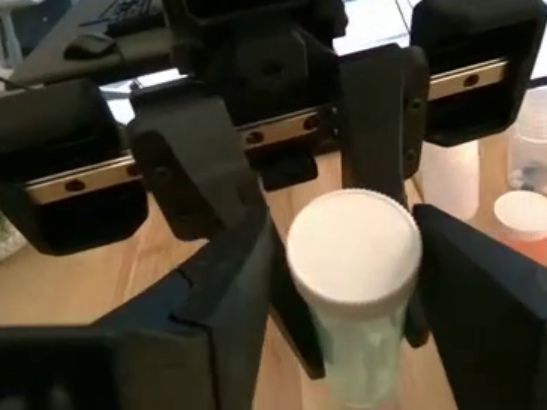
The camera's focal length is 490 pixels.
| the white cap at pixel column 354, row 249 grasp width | 1 in |
